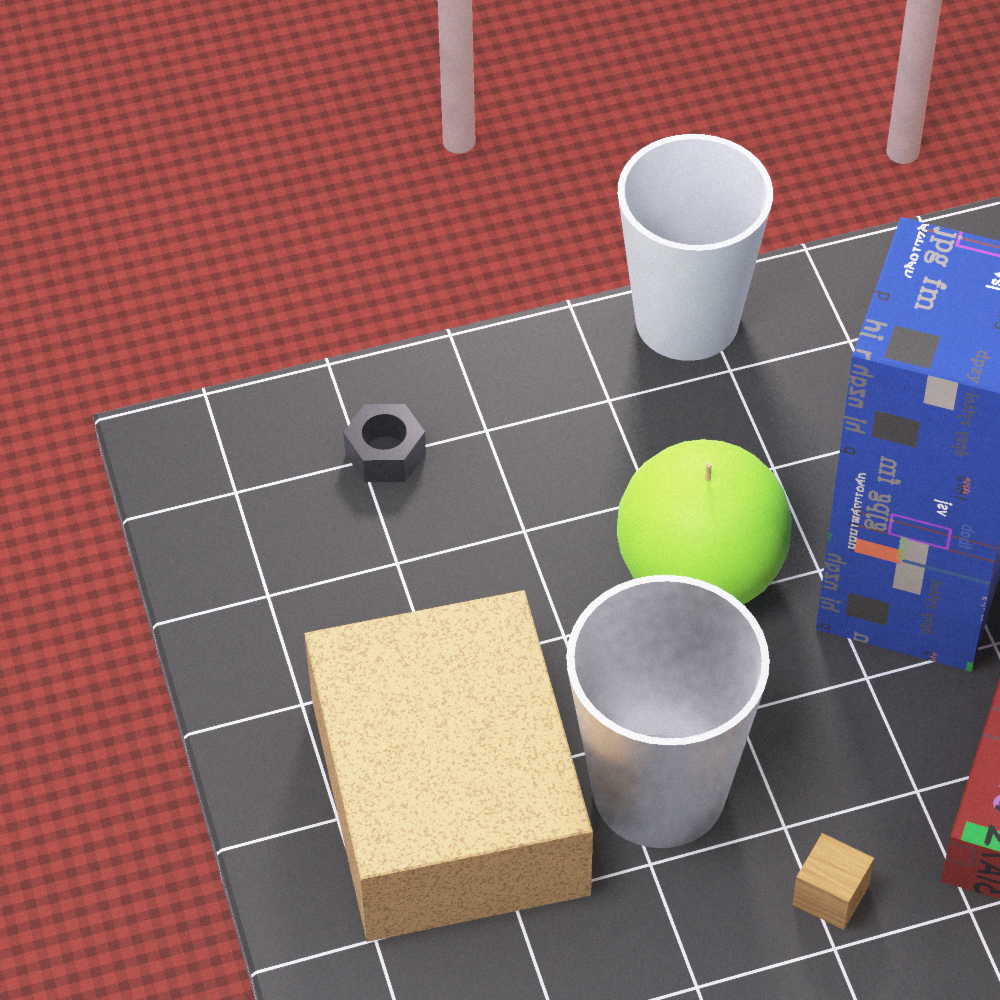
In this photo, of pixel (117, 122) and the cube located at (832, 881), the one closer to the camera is the cube located at (832, 881).
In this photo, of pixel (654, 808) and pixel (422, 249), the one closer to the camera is pixel (654, 808).
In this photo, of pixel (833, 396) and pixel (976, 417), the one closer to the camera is pixel (976, 417).
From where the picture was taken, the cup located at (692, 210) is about 1.42 m away.
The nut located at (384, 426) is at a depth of 1.40 m.
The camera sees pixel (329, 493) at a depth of 1.38 m.
